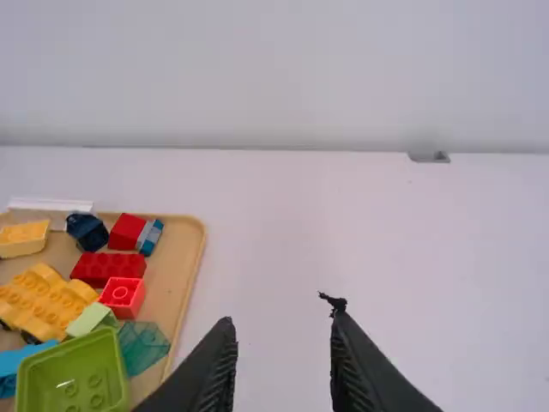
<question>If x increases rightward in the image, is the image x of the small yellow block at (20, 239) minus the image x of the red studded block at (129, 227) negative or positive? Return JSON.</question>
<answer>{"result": "negative"}</answer>
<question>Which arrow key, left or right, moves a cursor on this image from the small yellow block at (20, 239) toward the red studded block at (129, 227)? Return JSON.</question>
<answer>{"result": "right"}</answer>
